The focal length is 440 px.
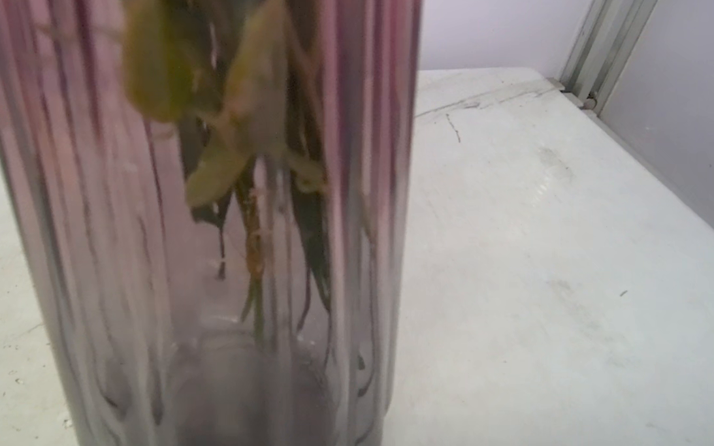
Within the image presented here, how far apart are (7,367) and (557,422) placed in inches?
8.63

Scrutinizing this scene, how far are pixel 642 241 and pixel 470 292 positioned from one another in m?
0.108

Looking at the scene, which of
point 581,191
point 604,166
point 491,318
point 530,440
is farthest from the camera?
point 604,166

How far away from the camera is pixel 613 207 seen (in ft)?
0.945

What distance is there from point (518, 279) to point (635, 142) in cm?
26.6

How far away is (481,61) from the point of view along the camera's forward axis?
446 millimetres

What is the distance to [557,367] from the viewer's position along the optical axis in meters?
0.197

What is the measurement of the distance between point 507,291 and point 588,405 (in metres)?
0.057

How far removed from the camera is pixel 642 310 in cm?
22.9

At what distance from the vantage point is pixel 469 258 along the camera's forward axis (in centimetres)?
24.0

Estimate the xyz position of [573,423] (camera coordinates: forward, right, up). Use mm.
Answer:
(178, 79, -72)

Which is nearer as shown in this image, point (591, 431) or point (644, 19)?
point (591, 431)

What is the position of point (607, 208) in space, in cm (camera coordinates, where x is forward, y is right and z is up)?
(28.8, 13.9, 0.5)

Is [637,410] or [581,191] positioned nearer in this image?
[637,410]

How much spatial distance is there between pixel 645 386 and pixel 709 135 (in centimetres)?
24.9

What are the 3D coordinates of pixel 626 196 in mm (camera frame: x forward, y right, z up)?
(299, 154, 12)

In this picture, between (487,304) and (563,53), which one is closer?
(487,304)

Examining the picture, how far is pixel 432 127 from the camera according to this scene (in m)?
0.339

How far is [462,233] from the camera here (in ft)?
0.833

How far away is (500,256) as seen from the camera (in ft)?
0.801

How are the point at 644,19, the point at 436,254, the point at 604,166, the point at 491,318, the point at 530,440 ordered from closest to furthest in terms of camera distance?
1. the point at 530,440
2. the point at 491,318
3. the point at 436,254
4. the point at 604,166
5. the point at 644,19

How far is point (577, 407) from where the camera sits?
0.184 m
